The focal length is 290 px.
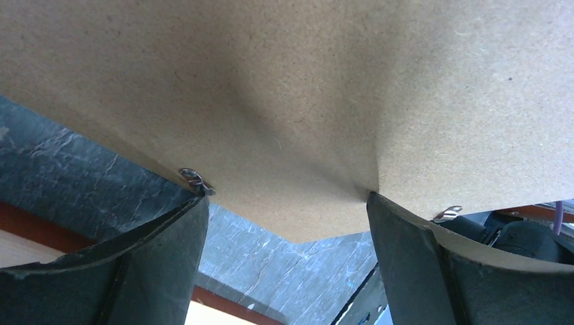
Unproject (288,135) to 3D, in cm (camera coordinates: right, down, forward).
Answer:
(-0.1, -1.1, 10.8)

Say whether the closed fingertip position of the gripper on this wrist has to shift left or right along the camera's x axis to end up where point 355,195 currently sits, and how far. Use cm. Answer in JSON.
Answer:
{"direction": "right", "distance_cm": 3.5}

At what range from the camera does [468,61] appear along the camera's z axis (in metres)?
0.09

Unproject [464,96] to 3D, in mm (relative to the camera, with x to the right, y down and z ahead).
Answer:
(57, -22, 96)

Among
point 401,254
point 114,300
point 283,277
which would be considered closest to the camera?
point 114,300

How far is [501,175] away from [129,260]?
0.16m

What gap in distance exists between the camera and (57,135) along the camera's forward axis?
0.10m

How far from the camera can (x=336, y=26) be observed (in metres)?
0.07

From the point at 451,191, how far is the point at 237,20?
13.8 centimetres

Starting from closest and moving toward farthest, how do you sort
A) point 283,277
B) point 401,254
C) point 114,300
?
point 114,300 → point 401,254 → point 283,277

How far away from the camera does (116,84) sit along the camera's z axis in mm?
86

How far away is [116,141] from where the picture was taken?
0.354 ft

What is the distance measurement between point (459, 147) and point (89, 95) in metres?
0.14

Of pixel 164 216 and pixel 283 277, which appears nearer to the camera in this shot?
pixel 164 216

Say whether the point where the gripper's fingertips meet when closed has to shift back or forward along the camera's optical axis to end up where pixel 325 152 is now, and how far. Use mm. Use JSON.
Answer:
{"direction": "back", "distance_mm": 31}

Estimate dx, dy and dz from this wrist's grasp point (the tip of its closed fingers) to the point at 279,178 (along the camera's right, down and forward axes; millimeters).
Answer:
(-3, -12, -17)

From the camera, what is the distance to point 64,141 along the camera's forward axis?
0.10m

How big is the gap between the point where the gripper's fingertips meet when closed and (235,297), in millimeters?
95

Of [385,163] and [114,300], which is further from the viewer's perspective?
[385,163]

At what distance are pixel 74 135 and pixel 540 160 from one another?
193mm

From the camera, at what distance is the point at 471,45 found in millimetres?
81

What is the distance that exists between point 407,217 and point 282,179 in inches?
2.16

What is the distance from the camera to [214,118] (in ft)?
0.33

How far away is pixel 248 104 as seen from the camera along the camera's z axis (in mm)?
94

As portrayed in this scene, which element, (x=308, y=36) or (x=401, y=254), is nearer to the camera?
(x=308, y=36)

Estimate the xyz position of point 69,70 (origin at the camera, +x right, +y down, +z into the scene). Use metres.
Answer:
(-0.062, -0.026, 0.081)

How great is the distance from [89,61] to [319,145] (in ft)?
0.25
